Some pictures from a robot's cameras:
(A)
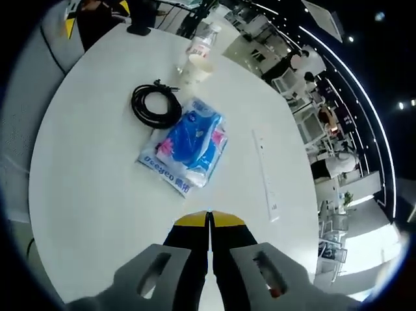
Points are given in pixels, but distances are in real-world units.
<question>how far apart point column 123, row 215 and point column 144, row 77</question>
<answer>11.8 inches</answer>
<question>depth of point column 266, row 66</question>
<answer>133.7 inches</answer>
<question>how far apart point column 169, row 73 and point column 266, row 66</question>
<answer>171.1 inches</answer>
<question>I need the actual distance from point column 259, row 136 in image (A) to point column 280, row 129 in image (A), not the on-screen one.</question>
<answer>8.6 inches</answer>
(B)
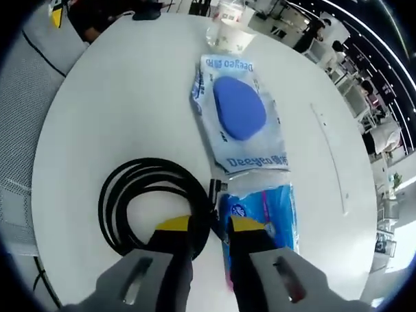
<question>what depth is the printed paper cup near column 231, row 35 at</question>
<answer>7.3 inches</answer>
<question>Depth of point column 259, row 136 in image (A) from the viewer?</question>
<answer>17.4 inches</answer>
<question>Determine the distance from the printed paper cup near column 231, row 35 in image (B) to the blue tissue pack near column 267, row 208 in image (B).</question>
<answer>10.6 inches</answer>
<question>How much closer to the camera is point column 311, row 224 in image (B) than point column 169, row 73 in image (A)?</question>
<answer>6.0 inches</answer>
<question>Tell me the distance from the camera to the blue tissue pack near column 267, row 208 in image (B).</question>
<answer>5.0 inches</answer>
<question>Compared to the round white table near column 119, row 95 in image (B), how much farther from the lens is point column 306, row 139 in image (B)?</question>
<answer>2.7 inches</answer>
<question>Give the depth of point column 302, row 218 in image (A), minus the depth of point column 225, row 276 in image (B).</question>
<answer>13.2 inches</answer>
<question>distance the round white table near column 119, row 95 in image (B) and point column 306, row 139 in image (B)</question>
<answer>12.8 inches</answer>
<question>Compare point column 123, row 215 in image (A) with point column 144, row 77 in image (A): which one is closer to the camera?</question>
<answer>point column 123, row 215 in image (A)</answer>
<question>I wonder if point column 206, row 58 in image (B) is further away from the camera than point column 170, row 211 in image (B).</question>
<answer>yes</answer>
